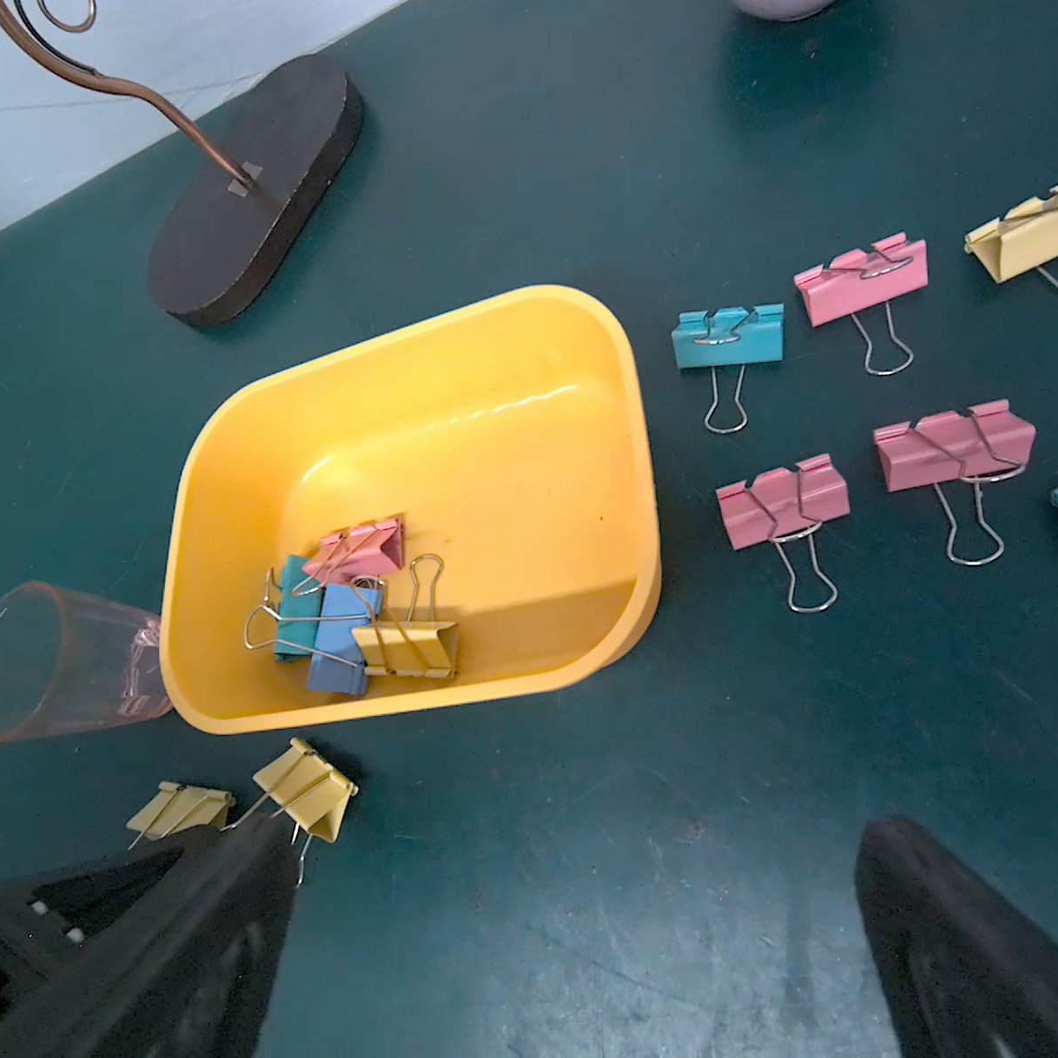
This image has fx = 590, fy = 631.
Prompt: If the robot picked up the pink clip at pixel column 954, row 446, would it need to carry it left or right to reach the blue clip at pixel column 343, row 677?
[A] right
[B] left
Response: B

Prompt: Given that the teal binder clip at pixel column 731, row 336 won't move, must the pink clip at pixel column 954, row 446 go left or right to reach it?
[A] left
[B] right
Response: A

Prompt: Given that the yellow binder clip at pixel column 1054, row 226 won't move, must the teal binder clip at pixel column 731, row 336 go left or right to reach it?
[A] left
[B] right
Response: B

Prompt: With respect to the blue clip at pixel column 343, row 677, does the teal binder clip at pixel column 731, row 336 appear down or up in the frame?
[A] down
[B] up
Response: B

